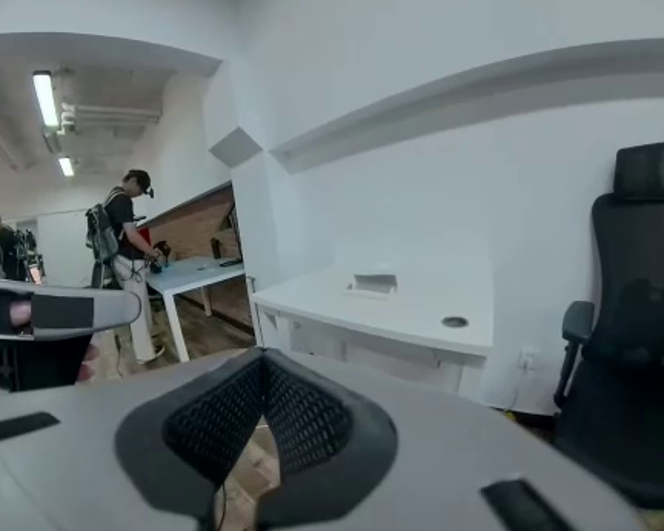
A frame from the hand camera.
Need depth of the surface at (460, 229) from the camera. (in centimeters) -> roughly 97.6 centimeters
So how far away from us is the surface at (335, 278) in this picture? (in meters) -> roughly 1.075 meters
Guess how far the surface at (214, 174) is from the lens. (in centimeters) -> roughly 168.8 centimeters
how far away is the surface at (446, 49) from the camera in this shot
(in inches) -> roughly 25.2 inches
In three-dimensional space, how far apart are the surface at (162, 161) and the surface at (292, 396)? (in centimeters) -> roughly 339.5 centimeters
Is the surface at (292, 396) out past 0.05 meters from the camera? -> yep
